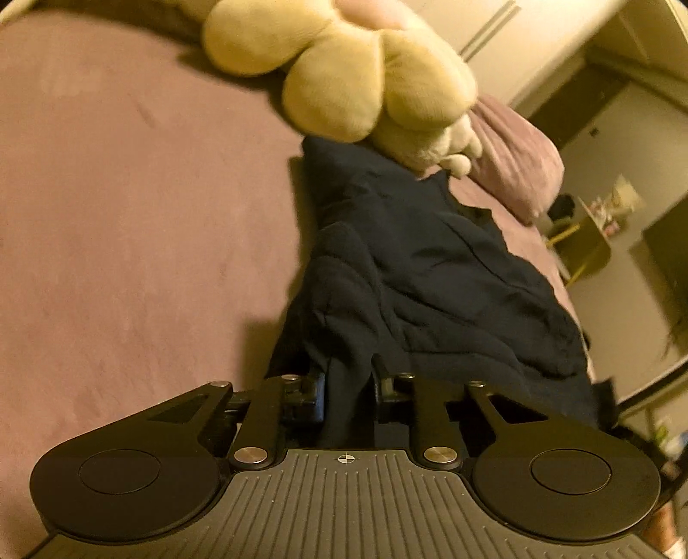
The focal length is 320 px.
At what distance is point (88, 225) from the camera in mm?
161

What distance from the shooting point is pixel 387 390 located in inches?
4.09

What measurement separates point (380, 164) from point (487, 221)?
0.951 ft

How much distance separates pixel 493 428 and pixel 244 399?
0.230ft

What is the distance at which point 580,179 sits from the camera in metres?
2.090

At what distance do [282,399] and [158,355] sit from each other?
10.0 cm

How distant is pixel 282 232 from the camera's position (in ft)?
0.866

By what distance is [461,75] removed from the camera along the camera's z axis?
0.422m

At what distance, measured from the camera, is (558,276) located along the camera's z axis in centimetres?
73.0

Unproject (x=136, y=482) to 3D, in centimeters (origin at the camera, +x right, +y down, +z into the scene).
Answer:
(-4.0, 3.9, 4.6)

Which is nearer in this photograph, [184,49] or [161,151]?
[161,151]

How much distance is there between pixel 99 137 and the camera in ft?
0.659

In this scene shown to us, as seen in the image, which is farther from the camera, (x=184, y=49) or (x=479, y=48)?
(x=479, y=48)

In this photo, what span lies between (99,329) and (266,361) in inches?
4.01

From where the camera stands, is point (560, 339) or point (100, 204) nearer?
point (100, 204)

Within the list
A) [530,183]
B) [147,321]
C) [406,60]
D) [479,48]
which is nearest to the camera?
[147,321]

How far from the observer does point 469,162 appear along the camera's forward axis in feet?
2.141

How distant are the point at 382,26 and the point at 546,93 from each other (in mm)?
3748

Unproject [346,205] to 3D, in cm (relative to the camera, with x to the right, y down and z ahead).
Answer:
(0.6, -6.7, 25.7)

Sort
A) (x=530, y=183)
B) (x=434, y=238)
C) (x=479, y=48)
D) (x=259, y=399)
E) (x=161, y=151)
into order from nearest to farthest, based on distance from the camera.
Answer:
(x=259, y=399) < (x=161, y=151) < (x=434, y=238) < (x=530, y=183) < (x=479, y=48)

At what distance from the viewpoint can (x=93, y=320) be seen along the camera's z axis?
136 millimetres

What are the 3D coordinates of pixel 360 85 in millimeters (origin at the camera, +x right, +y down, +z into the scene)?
(30, -287, 388)

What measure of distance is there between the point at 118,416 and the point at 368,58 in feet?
1.621
